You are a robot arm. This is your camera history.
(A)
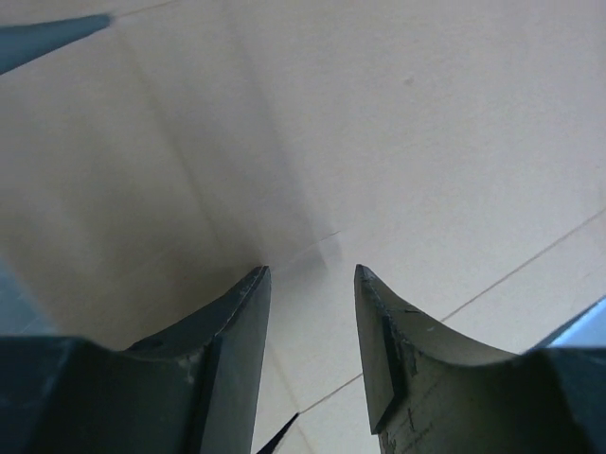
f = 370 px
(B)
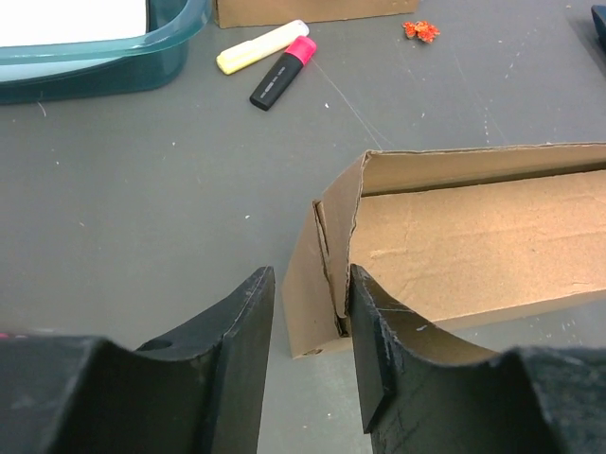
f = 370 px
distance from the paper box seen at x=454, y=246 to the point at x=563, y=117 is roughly 42.3 centimeters
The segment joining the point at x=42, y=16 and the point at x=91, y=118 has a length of 10.1 centimeters.
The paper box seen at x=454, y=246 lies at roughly 15.8 centimeters from the camera.
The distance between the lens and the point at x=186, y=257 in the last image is 32.7 centimeters.
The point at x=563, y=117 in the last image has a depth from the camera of 45.9 centimeters.
